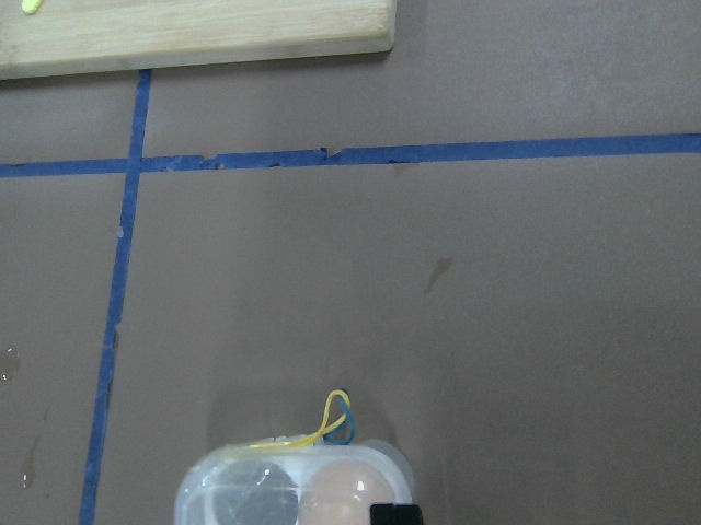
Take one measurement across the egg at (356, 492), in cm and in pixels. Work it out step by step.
Actual size ~ 4.2 cm
Edges: (303, 492), (393, 492)
Size in the image = 393 - 303 = 90 px
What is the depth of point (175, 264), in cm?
30.9
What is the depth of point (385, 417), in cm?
26.4
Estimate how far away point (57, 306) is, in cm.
32.4
